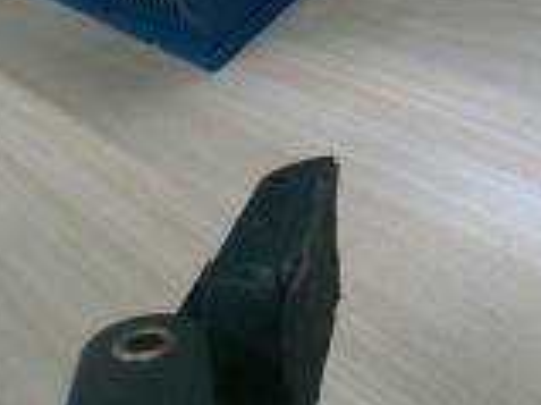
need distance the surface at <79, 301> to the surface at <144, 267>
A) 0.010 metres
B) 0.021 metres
B
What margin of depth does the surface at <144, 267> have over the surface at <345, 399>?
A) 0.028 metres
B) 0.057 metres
B
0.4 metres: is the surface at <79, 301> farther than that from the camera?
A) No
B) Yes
A
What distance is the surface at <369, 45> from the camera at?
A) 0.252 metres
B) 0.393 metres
A
